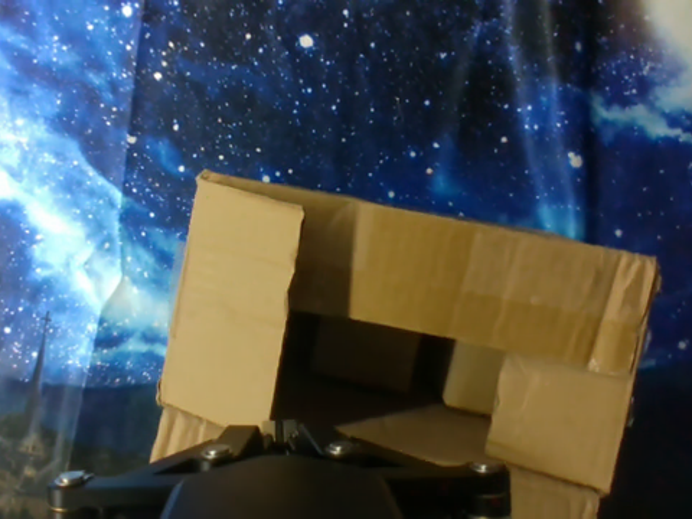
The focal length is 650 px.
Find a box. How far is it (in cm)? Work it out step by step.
Location: (423, 330)
Edge pixels: (174, 313), (630, 393)
Apparent span = √((630 − 174)² + (393 − 313)²) = 463 px
Actual span ≈ 20.7 cm
Distance = focal length × actual span ÷ apparent span = 650 × 20.7 ÷ 463 = 29.1 cm
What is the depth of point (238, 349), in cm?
27.8
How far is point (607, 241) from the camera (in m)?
0.423
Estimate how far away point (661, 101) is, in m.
0.412
